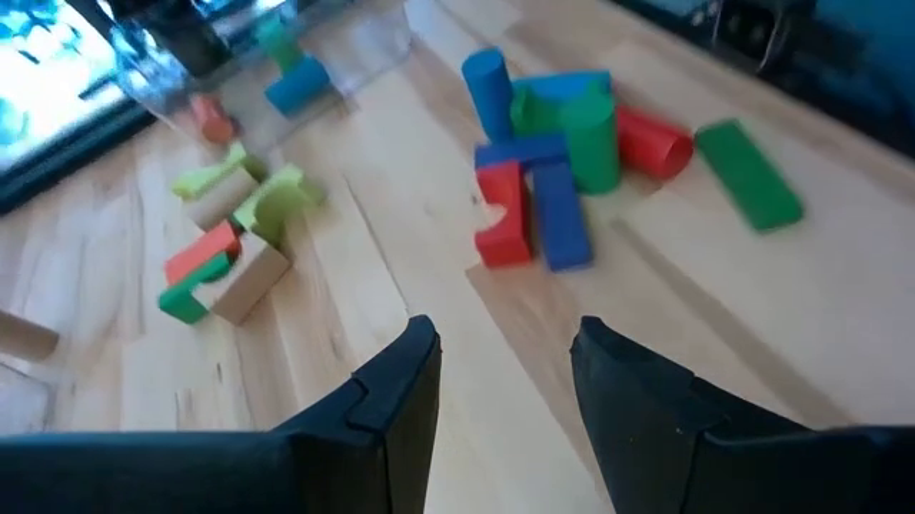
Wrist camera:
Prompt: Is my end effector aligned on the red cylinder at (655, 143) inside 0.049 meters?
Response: No

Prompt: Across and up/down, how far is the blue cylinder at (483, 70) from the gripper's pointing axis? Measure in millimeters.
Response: The gripper should go 3 millimeters right and 70 millimeters up.

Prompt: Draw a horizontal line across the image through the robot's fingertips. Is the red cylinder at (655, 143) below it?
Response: No.

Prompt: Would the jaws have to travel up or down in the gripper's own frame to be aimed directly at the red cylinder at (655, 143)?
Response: In gripper coordinates, the vertical direction toward the red cylinder at (655, 143) is up.

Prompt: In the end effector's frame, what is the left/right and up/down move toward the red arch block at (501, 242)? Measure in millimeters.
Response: Go 12 millimeters right and 26 millimeters down.

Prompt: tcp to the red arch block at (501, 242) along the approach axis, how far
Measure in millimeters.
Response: Estimated 160 millimeters.

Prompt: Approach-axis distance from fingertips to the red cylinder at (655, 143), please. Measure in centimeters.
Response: 18.2 centimeters forward.

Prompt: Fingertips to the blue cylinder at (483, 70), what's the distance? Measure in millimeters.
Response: It measures 243 millimeters.

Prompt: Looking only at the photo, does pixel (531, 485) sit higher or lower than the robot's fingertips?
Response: In the photo, pixel (531, 485) appears lower than the robot's fingertips.

